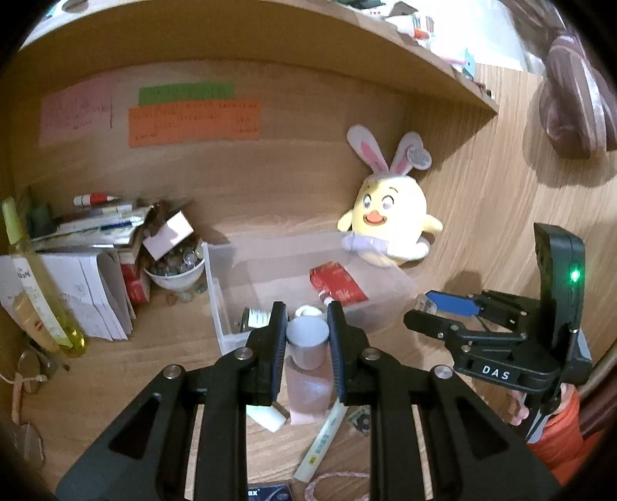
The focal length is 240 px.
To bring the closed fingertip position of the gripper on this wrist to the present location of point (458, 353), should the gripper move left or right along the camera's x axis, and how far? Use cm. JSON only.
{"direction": "right", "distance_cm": 10.2}

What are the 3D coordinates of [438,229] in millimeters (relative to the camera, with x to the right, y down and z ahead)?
(219, -33, 355)

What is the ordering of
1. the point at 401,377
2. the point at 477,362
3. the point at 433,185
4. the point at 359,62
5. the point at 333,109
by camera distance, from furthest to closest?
the point at 433,185 > the point at 333,109 > the point at 359,62 > the point at 477,362 > the point at 401,377

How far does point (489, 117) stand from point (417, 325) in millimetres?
376

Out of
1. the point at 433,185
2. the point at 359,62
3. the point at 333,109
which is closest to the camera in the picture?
the point at 359,62

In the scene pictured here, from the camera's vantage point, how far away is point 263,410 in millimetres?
190

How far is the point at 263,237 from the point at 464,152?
41.9cm

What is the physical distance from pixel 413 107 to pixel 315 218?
1.093 ft

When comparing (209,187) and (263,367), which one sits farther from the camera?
(209,187)

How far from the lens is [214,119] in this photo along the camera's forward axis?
29.7 centimetres

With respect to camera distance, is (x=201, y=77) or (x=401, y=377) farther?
(x=201, y=77)

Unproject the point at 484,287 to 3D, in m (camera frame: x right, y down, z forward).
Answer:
(0.325, 0.071, 0.345)

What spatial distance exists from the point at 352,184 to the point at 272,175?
0.584 feet

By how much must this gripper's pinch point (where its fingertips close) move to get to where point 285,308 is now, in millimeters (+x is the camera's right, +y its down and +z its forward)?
(-11, -4, -13)

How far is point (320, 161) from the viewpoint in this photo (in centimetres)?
41.9

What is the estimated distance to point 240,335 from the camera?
0.198m

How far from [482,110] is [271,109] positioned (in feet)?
1.207

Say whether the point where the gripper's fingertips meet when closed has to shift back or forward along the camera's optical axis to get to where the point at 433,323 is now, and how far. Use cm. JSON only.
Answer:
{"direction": "forward", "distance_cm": 3.4}

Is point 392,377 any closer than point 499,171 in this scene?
Yes

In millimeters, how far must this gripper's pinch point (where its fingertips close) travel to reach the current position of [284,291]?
242

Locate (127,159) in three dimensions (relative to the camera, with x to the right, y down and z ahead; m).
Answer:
(-0.271, -0.134, 0.258)

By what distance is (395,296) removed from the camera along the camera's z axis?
0.913 feet

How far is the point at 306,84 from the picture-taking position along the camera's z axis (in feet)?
1.067

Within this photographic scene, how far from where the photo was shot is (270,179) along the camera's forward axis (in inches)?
15.58

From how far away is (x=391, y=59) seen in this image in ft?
0.639

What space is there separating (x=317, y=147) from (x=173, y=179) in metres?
0.254

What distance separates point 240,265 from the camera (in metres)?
0.345
